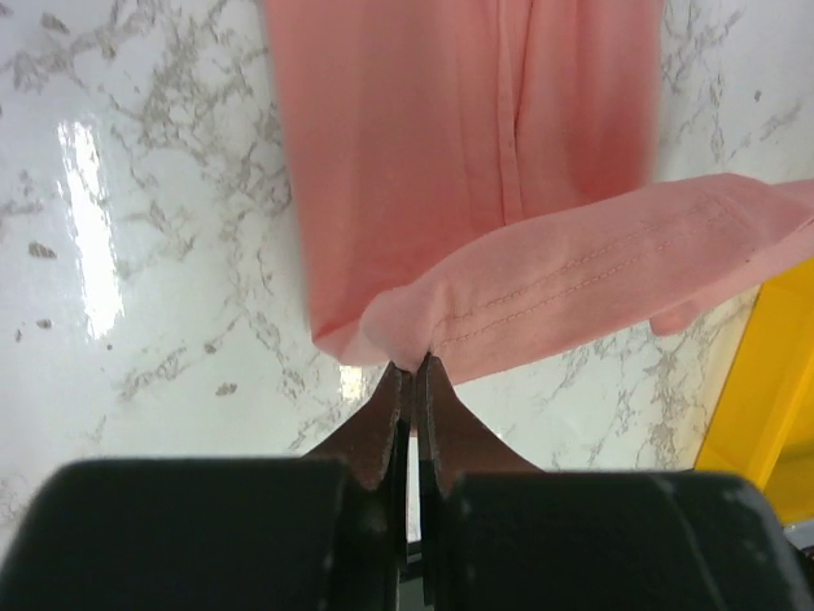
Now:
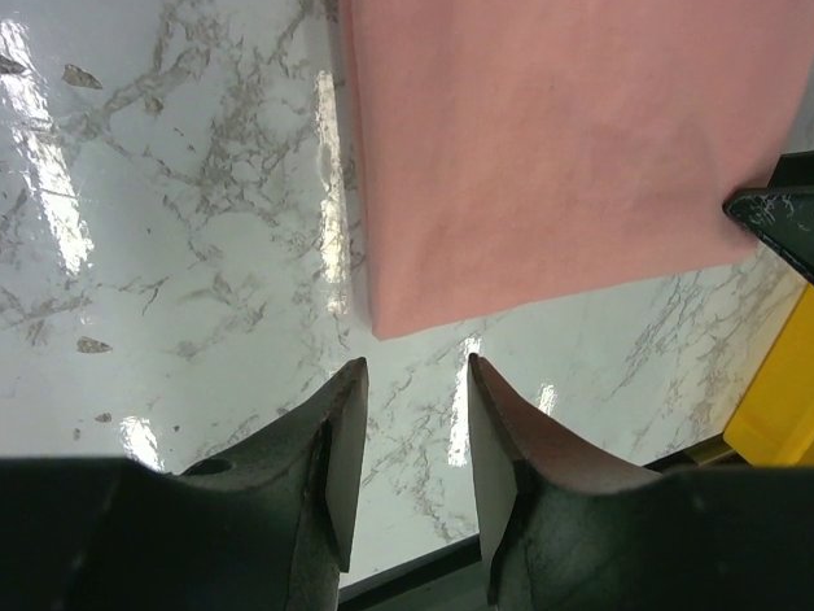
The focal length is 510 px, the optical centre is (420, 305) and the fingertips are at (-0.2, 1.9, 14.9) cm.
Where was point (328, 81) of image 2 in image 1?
[250, 49]
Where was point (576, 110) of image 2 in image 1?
[452, 99]
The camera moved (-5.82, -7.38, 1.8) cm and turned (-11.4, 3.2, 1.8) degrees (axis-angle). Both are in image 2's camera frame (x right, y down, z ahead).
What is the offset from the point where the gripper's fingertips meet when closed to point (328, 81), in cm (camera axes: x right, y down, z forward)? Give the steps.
Same point in image 1: (250, 49)
Lens distortion: small
Without the rotation = (250, 49) rotated by (11.4, -3.2, -1.8) degrees = (181, -95)
Disparity in y = -95 − 81 = -176 px
Pixels from centre = -95 − 305 = -400 px
Depth = (focal length × move down − pixels from centre × move ahead) / disparity = (510 × (-7.38) − (-400) × 1.8) / (-176) = (-3763.8 − (-720)) / (-176) = -3043.8 / (-176) = 17.3 cm
Right of the camera = (x − centre x) × depth / focal length = (328 − 420) × 17.3 / 510 = -3.1 cm
Down from the camera = (y − centre y) × depth / focal length = (81 − 305) × 17.3 / 510 = -7.6 cm
Offset = (right, down, depth) − fingertips = (-3.1, -7.6, 17.3) − (-0.2, 1.9, 14.9) = (-2.9, -9.5, 2.4) cm
Is that point where the fingertips would close? no
